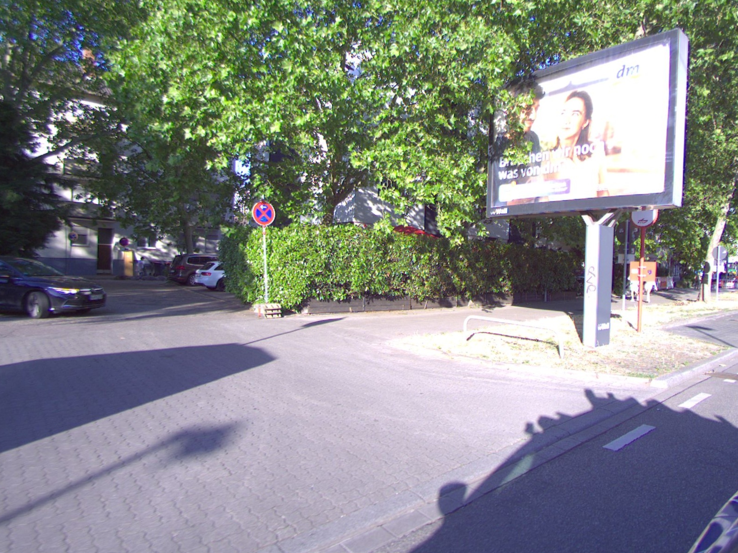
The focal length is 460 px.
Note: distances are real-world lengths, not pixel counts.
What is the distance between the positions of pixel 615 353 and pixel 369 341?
4.16 metres

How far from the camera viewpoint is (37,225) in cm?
1797

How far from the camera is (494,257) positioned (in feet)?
56.7

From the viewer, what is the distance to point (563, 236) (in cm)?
1459

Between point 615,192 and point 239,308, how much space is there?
10299 mm

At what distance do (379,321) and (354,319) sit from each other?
70 centimetres

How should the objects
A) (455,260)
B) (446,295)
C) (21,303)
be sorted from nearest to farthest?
(21,303), (455,260), (446,295)

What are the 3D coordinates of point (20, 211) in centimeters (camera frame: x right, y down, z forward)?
(-1305, -235, 1737)

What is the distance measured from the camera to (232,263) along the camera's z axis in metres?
14.1

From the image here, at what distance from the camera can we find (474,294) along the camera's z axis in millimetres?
17313

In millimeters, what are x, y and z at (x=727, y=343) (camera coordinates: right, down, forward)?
(7141, 1275, 9099)

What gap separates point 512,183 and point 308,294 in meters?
5.69

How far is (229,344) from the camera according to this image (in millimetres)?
7841

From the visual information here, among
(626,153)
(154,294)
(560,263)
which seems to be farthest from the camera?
(560,263)

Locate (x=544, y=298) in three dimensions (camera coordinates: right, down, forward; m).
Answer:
(8.12, 0.96, 21.19)

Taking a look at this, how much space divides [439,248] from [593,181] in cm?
634

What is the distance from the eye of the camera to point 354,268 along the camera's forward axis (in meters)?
12.5

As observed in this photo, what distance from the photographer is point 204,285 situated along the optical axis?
69.8 ft

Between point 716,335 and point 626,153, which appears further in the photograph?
point 716,335

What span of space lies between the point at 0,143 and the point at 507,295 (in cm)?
2070

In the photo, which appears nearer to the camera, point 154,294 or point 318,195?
point 318,195

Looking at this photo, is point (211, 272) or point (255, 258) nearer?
point (255, 258)

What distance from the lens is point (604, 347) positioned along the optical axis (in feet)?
25.7
